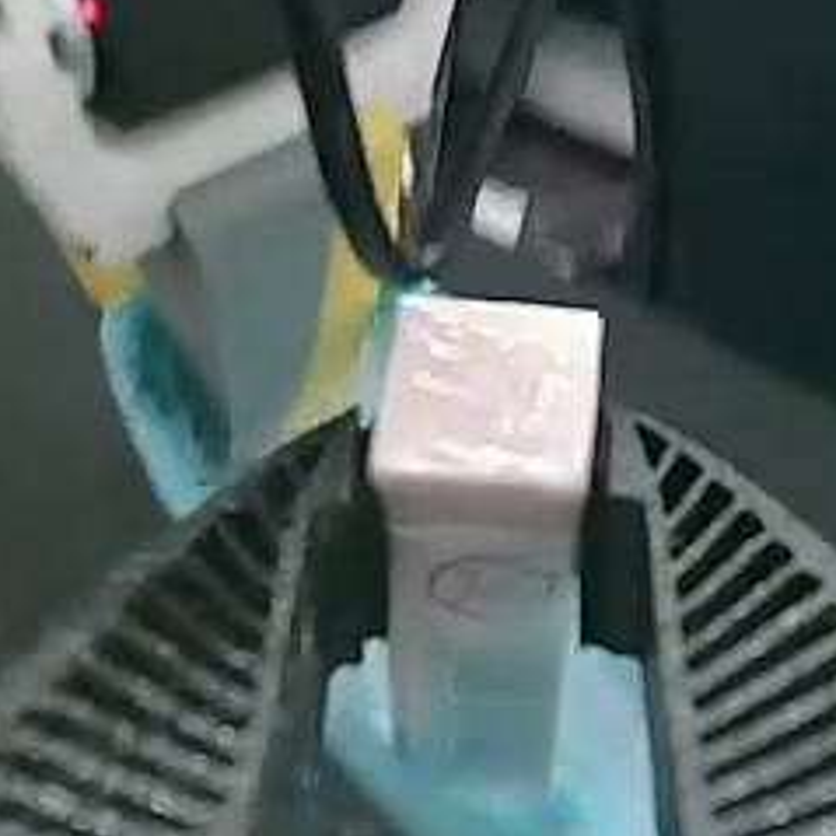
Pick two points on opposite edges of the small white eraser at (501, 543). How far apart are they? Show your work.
Actual span ≈ 1.5 cm
Endpoints: (391, 534), (579, 551)
Apparent span = sqrt((579 - 391)^2 + (551 - 534)^2) = 189 px
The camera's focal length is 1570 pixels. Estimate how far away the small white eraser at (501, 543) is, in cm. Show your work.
Distance from the camera = focal length * actual span / apparent span = 1570 * 1.5 / 189 = 12.5 cm
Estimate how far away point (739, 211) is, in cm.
83.8
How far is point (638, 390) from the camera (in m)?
0.511
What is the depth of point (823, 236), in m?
0.801
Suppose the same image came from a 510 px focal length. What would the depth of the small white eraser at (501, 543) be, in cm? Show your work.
Distance from the camera = focal length * actual span / apparent span = 510 * 1.5 / 189 = 4.0 cm
